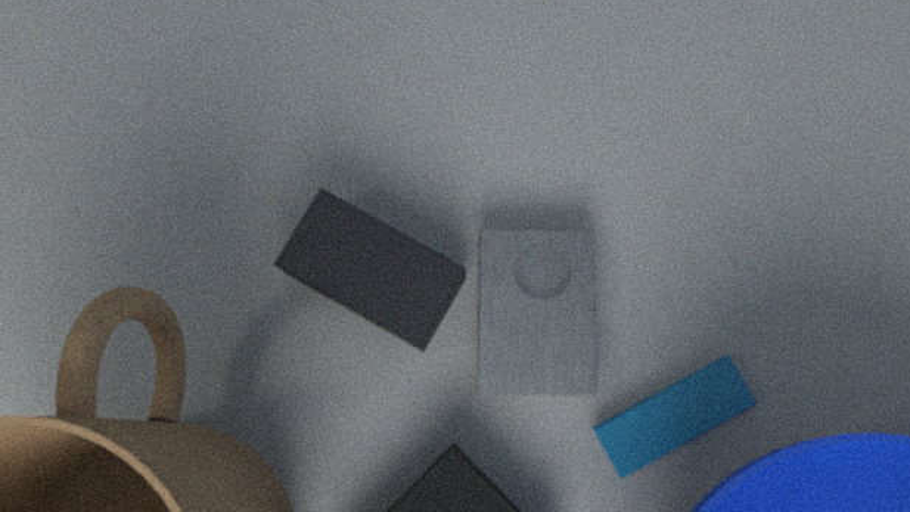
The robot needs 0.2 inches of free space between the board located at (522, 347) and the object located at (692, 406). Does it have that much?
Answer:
yes
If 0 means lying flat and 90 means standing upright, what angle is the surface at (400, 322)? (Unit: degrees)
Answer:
1 deg
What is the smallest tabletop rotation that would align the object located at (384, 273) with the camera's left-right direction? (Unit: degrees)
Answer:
30 deg
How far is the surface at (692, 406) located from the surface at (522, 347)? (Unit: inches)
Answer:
2.6 inches
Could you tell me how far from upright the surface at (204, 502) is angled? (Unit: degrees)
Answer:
1 deg
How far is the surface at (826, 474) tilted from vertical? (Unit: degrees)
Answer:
30 deg
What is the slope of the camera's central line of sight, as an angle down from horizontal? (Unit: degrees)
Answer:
80 deg
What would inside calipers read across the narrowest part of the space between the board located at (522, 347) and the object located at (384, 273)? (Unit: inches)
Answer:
0.2 inches
